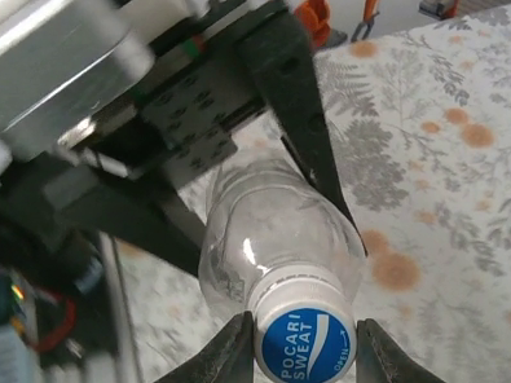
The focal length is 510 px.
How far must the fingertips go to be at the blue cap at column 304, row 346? about 7 millimetres
